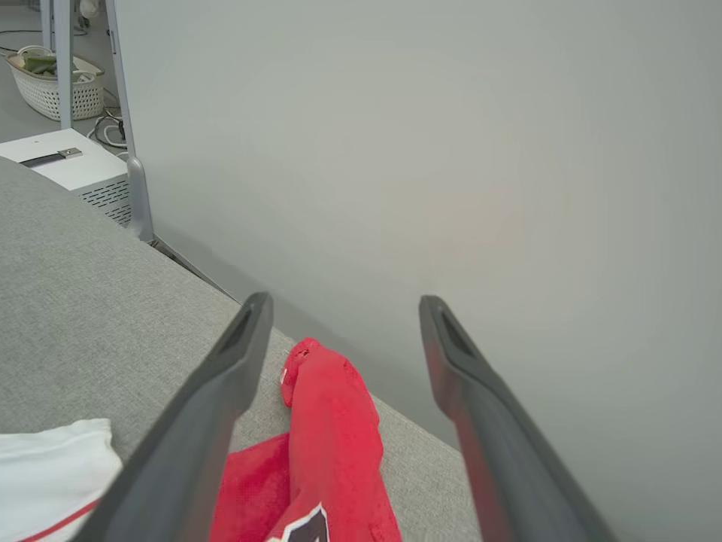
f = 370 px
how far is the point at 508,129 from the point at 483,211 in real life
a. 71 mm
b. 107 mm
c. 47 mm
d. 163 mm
a. 71 mm
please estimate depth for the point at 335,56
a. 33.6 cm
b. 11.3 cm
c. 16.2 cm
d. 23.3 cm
a. 33.6 cm
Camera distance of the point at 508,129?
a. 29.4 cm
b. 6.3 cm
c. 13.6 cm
a. 29.4 cm
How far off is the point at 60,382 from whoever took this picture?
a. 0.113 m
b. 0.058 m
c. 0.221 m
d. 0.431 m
c. 0.221 m
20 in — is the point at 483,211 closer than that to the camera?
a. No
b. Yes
b. Yes
